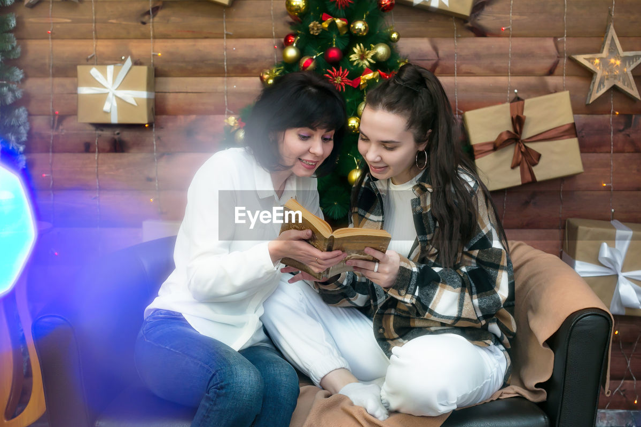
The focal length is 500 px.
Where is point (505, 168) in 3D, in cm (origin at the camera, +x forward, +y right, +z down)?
(223, 83, -20)

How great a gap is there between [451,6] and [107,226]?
1945 mm

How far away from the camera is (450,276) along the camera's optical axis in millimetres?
1479

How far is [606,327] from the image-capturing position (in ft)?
4.48

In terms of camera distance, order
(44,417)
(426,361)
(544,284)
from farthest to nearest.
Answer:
(44,417)
(544,284)
(426,361)

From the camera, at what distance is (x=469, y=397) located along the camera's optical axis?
4.53ft

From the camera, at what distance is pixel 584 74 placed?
232 centimetres

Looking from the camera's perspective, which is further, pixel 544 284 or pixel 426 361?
pixel 544 284

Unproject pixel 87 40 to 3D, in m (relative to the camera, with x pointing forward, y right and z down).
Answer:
(2.36, -1.11, -0.82)

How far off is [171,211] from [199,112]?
1.68ft

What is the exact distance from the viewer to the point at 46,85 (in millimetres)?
2396

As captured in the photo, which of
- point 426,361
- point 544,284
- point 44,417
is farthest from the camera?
point 44,417

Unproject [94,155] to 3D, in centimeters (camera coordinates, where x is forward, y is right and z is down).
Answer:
(244, -111, -29)

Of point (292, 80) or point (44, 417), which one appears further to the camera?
point (44, 417)

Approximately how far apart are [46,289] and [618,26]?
2926 millimetres

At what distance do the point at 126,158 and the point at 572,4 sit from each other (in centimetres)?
223

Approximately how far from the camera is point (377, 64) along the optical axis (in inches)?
81.0

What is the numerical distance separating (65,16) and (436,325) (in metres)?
2.18

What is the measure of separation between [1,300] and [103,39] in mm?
1279

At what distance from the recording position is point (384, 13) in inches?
88.8

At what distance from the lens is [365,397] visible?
1394mm

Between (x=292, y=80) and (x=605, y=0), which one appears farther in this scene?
(x=605, y=0)

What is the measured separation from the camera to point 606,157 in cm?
237
